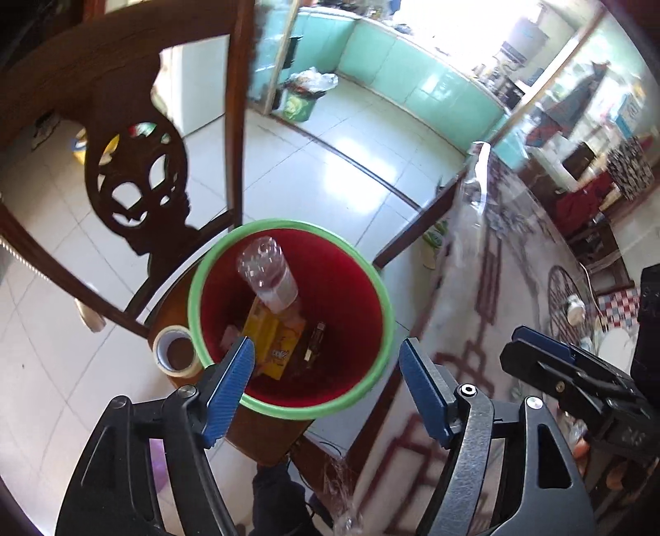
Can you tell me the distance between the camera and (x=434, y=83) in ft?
5.95

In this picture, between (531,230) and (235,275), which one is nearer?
(235,275)

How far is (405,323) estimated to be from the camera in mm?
1118

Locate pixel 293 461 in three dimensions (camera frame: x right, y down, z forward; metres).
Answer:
(-0.064, 0.384, 0.402)

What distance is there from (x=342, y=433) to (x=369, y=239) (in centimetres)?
90.6

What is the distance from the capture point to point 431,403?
0.08 meters

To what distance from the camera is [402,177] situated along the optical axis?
62.84 inches

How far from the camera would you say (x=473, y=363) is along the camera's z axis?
0.24 m

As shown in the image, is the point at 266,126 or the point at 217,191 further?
the point at 266,126

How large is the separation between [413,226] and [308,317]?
2.098 ft

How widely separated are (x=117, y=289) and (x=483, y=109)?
3.06m

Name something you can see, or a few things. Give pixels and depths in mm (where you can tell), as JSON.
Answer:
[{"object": "clear plastic bottle", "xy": [268, 276]}, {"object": "yellow snack packet", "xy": [270, 340], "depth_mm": 430}, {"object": "round wooden chair seat", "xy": [264, 437], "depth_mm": 408}, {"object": "small dark wrapper", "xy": [314, 344]}, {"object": "tiled floor", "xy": [314, 172], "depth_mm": 1341}]

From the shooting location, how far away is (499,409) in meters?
0.06

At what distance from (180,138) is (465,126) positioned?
8.895 feet

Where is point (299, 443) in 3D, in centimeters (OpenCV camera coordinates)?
(-5.3, 35.1, 42.6)

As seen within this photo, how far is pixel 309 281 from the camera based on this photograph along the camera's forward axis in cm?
42.3

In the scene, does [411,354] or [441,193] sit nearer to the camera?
[411,354]

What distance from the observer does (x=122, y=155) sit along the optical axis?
0.696 feet
